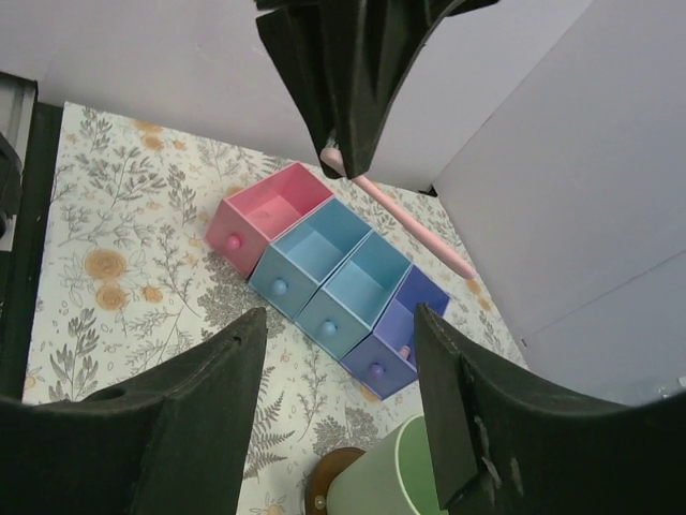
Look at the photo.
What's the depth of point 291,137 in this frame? Roughly 73 cm from the viewpoint.
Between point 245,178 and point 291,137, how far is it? ~14 cm
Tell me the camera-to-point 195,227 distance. Roughly 53 cm from the viewpoint.
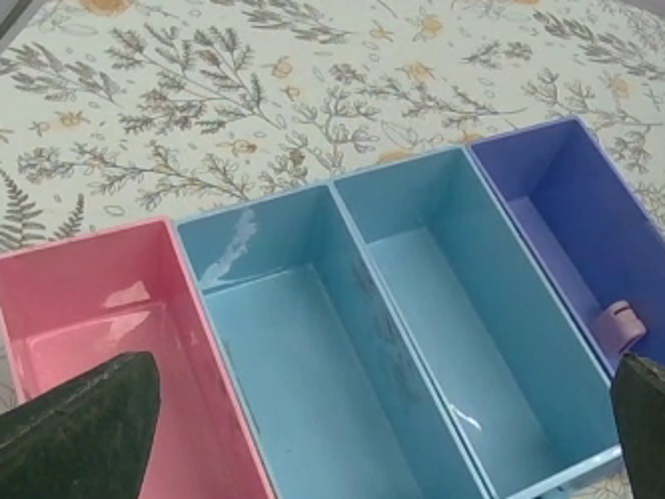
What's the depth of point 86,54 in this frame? Roughly 48 cm from the viewpoint.
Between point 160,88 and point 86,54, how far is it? ~5 cm
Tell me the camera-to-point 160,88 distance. Roughly 48 cm from the viewpoint.
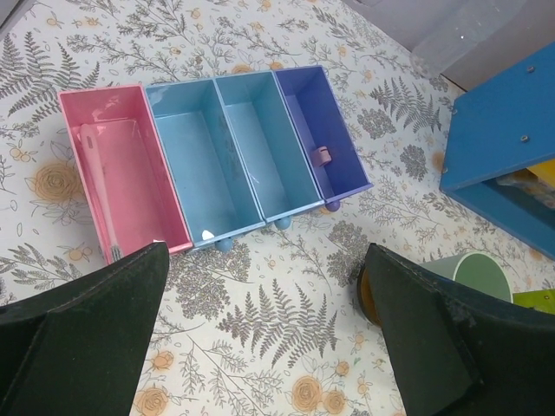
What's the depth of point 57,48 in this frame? Roughly 38 cm from the viewpoint.
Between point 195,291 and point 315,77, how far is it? ~30 cm
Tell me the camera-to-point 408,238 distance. Roughly 51 cm from the viewpoint.
